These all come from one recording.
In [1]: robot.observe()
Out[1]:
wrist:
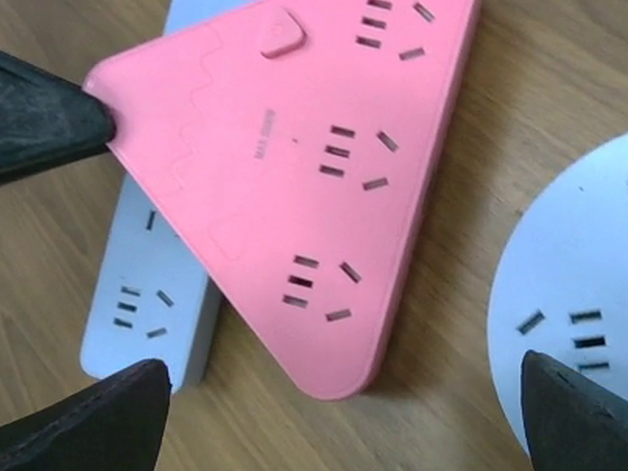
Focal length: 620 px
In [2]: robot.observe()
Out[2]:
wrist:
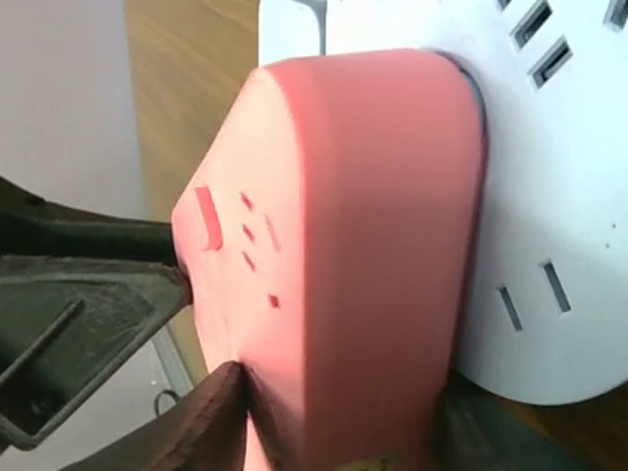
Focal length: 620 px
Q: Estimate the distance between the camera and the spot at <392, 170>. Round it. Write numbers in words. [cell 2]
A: nine centimetres
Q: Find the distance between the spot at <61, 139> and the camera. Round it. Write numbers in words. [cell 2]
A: sixty-four centimetres
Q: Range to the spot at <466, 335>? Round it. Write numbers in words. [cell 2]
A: eleven centimetres
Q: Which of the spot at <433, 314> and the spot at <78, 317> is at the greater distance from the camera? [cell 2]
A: the spot at <78, 317>
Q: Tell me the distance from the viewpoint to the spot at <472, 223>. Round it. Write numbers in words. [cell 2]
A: ten centimetres
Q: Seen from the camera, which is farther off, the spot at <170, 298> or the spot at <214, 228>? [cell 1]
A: the spot at <170, 298>
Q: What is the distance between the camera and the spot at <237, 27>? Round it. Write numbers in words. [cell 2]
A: thirty-one centimetres
